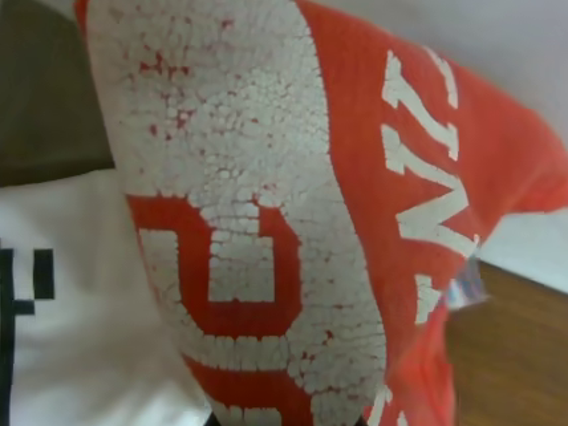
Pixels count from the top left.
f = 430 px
Question: So is the spot at pixel (40, 100) further from the camera than 200 millimeters, would you say?
A) No
B) Yes
Answer: B) Yes

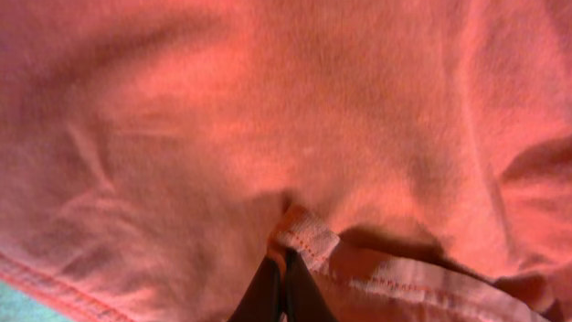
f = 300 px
Question: So is the red-orange cloth at (303, 239) further from the camera than 42 millimeters, would you say?
A) No
B) Yes
Answer: B) Yes

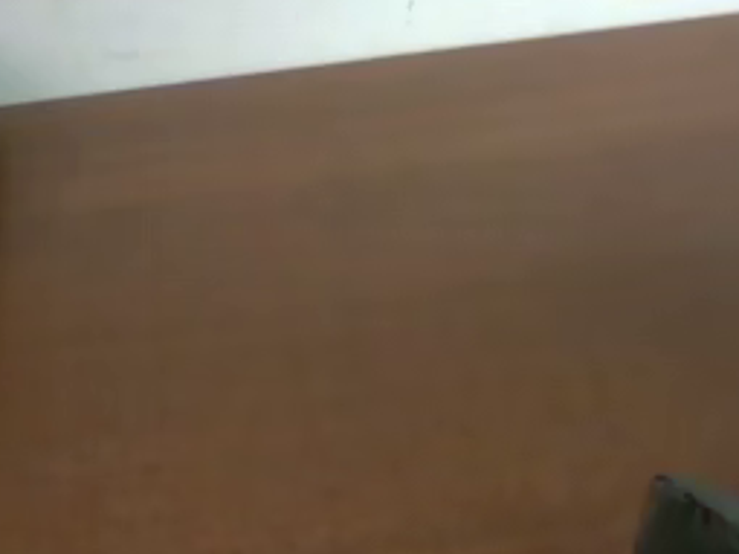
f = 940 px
Question: So is the spot at pixel (699, 79) further from the camera than 310 millimeters, would you say?
A) No
B) Yes
Answer: B) Yes

